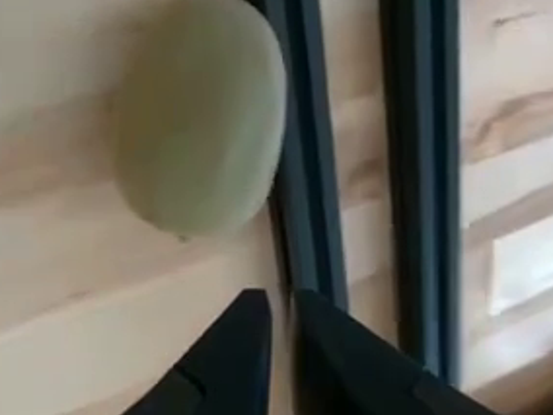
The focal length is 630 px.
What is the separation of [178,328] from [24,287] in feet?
0.205

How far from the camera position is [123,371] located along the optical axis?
0.241 metres

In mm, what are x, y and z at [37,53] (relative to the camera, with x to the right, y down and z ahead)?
(-73, -47, 188)

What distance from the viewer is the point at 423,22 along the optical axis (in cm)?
23.1

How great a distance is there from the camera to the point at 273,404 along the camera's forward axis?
0.282 m

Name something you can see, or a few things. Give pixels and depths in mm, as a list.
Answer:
- black frame rail (300, 86): 221 mm
- kiwi (203, 115): 186 mm

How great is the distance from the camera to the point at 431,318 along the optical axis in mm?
291

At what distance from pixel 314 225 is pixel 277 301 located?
0.036 meters

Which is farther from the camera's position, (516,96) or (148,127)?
(516,96)

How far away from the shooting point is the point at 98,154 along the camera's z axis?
20.8 centimetres

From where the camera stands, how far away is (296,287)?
257mm

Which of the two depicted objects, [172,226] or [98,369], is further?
[98,369]

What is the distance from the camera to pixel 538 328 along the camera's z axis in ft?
1.131

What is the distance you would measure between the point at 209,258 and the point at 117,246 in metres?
0.037

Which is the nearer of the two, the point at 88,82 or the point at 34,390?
the point at 88,82

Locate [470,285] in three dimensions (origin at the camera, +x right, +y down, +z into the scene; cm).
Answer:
(9.0, 3.6, 30.5)

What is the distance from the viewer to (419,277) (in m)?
0.281
